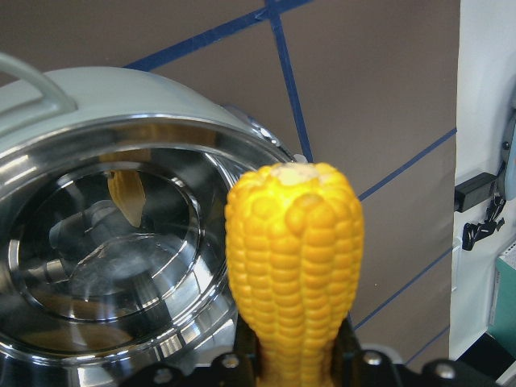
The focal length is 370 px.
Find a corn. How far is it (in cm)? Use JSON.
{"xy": [294, 222], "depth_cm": 10.6}
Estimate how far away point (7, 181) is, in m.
0.135
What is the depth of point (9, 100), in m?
0.162
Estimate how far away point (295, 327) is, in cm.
12.4
